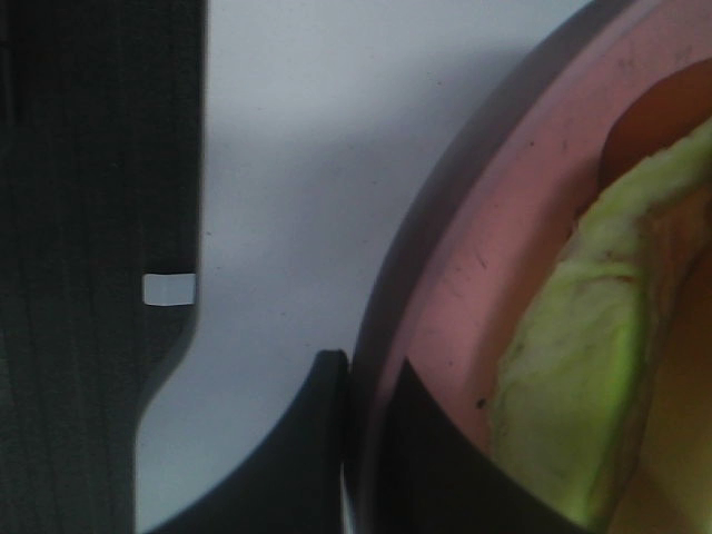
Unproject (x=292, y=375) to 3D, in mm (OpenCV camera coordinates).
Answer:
(-31, 62, 266)

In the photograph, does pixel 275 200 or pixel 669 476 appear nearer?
pixel 669 476

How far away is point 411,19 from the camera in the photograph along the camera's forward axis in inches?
8.78

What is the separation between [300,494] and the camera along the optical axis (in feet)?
0.221

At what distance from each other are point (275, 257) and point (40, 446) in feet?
1.839

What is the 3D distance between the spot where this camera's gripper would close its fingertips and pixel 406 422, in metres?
0.035

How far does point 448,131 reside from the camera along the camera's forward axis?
0.247m

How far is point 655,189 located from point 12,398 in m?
0.698

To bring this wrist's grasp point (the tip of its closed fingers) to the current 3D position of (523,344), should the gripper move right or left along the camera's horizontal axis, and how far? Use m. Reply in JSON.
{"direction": "right", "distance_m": 0.036}

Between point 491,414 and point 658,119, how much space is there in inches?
2.80

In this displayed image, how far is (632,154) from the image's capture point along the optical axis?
0.114 metres

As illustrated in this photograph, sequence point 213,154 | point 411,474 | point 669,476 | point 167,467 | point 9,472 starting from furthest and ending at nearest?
point 9,472
point 167,467
point 213,154
point 669,476
point 411,474

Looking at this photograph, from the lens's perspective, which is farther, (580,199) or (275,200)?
(275,200)

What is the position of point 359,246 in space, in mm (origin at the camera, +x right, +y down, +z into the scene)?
(2, 0, 253)

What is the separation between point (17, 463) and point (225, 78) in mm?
640

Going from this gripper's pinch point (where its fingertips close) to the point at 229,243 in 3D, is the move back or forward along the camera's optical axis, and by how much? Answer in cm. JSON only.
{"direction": "forward", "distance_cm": 11.1}

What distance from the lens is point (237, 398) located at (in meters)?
0.260

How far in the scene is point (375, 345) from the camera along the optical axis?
0.096 m

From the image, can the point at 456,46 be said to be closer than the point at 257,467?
No

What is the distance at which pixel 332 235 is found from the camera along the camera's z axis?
0.246 m

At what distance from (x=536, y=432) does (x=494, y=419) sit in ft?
0.033

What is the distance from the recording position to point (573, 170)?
0.113 meters

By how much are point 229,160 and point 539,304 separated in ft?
0.463

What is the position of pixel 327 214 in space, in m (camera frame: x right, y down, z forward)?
(-0.012, -0.014, 0.241)

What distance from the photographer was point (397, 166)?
0.802ft

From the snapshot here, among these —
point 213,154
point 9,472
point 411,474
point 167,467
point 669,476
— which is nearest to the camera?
point 411,474

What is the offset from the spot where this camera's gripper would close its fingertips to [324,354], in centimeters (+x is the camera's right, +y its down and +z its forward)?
(-0.7, -0.9, -0.7)
